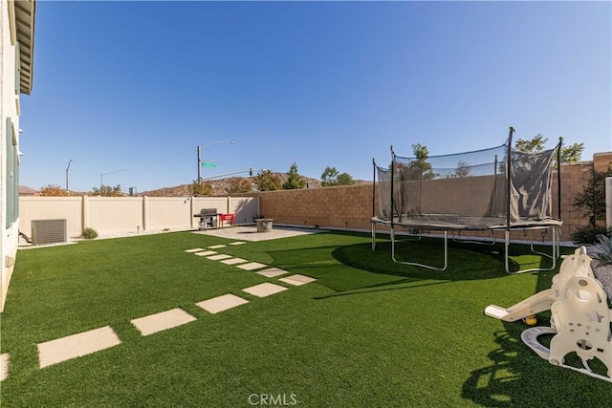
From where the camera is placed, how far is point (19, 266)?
16.7ft

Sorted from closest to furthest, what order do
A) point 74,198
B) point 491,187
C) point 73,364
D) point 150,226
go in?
point 73,364 < point 491,187 < point 74,198 < point 150,226

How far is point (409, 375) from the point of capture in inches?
66.9

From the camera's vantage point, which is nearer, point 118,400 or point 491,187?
point 118,400

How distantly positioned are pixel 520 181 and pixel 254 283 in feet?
17.9

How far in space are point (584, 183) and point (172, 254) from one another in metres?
10.6

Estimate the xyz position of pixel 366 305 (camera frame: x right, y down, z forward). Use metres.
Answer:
(0.72, 1.20, 2.95)

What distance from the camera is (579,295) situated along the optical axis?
6.01ft

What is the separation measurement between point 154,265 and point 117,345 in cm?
334

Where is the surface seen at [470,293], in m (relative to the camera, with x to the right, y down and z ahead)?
(2.19, 1.19, 3.30)

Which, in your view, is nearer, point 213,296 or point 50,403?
point 50,403

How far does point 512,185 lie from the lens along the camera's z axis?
15.0 ft

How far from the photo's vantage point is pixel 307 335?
2.24 metres

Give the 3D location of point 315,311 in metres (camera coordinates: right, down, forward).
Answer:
(0.10, 1.21, 2.78)

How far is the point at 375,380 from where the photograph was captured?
5.40 feet

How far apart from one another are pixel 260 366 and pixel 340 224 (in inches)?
402

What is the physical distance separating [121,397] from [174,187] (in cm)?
6272

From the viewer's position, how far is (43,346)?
211 cm

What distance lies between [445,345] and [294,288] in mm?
2036

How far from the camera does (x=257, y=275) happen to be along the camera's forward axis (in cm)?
428

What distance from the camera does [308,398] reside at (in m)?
1.50

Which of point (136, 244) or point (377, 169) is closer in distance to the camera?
point (377, 169)

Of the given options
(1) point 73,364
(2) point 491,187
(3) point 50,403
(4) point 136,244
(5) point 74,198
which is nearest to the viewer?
(3) point 50,403
